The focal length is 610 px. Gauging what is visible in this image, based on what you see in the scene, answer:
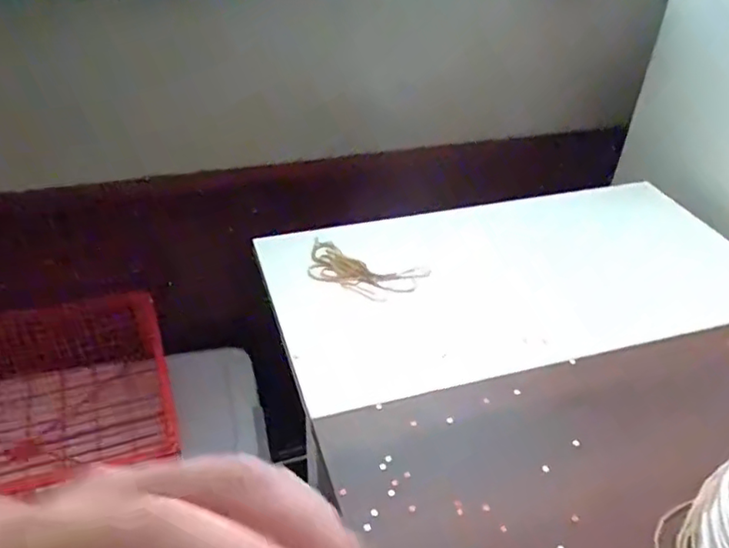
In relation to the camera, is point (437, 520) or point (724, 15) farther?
point (724, 15)

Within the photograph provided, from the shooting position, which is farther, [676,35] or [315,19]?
[676,35]

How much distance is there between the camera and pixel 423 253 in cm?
84.8

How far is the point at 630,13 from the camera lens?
101.8 cm

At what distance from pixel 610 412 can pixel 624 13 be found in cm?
76.3

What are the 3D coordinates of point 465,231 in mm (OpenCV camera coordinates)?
(140, -59, 849)

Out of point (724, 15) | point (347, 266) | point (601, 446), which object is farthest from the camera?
point (724, 15)

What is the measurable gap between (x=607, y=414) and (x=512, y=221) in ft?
1.260

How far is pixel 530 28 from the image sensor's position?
1.049m

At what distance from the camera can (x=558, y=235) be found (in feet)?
2.954

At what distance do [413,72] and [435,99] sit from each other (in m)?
0.102

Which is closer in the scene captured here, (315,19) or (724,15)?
(315,19)

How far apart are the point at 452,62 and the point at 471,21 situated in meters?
0.104

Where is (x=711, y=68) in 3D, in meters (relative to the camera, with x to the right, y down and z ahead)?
(0.609, -0.361, 1.072)

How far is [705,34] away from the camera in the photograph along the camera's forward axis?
1.024 m

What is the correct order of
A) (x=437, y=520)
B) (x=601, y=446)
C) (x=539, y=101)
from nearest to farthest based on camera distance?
(x=437, y=520) → (x=601, y=446) → (x=539, y=101)

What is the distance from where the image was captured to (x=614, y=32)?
3.446 feet

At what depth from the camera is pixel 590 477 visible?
0.493m

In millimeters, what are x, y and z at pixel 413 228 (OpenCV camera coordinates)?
(65, -61, 817)

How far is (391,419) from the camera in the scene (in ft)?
1.731

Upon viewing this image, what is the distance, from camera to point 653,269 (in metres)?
0.938

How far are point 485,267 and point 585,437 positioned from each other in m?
0.399

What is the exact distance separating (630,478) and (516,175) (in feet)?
2.125
